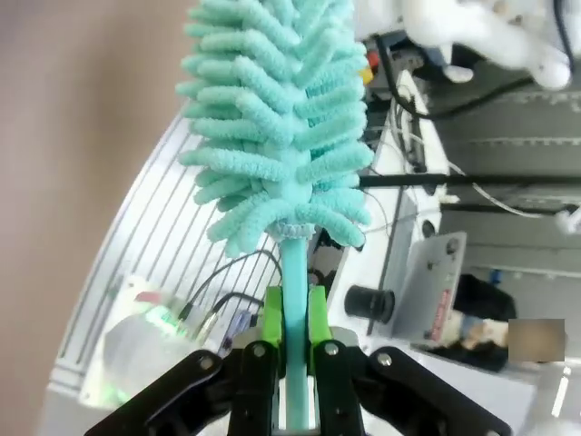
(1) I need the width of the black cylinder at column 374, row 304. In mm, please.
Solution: Approx. 71 millimetres.
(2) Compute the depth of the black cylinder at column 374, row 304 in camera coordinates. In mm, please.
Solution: Approx. 755 millimetres.
